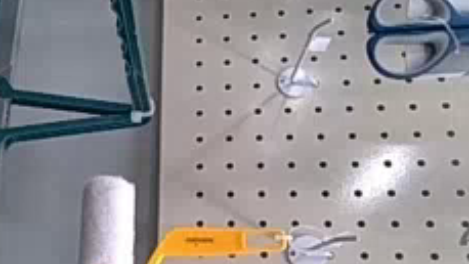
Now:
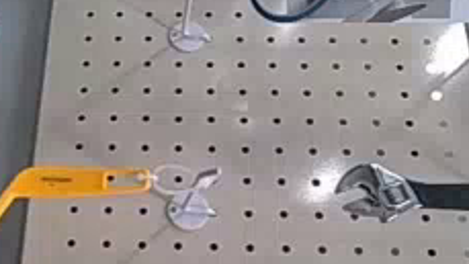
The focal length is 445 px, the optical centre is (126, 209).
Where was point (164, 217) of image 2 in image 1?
[285, 261]
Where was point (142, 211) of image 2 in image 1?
[263, 255]
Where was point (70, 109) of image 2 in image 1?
[188, 158]
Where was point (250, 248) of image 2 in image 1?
out of view
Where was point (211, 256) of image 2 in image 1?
out of view
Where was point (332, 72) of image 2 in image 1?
[442, 112]
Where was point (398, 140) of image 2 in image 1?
out of view
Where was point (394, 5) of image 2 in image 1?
out of view
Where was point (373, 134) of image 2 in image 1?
out of view
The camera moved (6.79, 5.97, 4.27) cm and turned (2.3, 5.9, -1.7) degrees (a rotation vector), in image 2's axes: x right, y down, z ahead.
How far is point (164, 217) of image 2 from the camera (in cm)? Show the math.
Match in image 1: (285, 261)
Lens distortion: small
Corrected for the turn = (285, 261) rotated by (-2.3, -5.9, 1.7) degrees = (234, 281)
Shift in x = 234 − 164 = 70 px
Pixels from centre = 234 − 126 = 108 px
Depth = (focal length × move right − pixels from centre × move ahead) ÷ shift = (445 × 6.79 − 108 × 4.27) ÷ 70 = (3021.55 − 461.16) ÷ 70 = 2560.39 ÷ 70 = 36.6 cm
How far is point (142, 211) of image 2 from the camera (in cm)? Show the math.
Match in image 1: (263, 255)
Lens distortion: small
Corrected for the turn = (263, 255) rotated by (-2.3, -5.9, 1.7) degrees = (213, 275)
Shift in x = 213 − 142 = 71 px
Pixels from centre = 213 − 126 = 87 px
Depth = (focal length × move right − pixels from centre × move ahead) ÷ shift = (445 × 6.79 − 87 × 4.27) ÷ 71 = (3021.55 − 371.49) ÷ 71 = 2650.06 ÷ 71 = 37.3 cm
